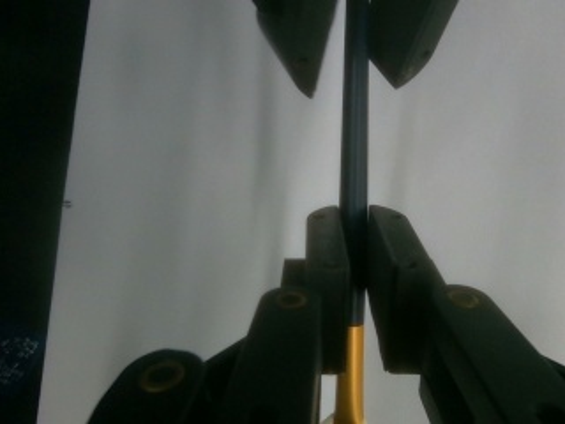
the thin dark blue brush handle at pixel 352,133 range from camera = 88 millimetres
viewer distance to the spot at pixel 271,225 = 168 millimetres
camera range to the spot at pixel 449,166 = 170 millimetres
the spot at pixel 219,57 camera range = 161 millimetres
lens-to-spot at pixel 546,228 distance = 175 millimetres
